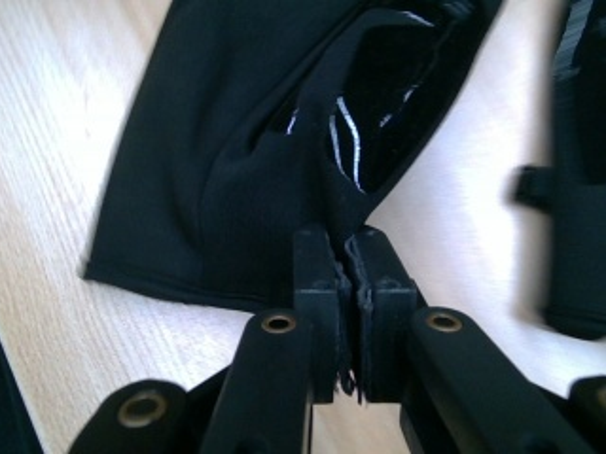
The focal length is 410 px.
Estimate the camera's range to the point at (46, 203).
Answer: The camera is 143 mm from the point at (46, 203).
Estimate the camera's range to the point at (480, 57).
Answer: The camera is 154 mm from the point at (480, 57).
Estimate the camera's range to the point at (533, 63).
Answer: The camera is 154 mm from the point at (533, 63).
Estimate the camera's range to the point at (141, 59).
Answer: The camera is 152 mm from the point at (141, 59).
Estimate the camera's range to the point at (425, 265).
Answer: The camera is 141 mm from the point at (425, 265).
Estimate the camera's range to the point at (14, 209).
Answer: The camera is 142 mm from the point at (14, 209).
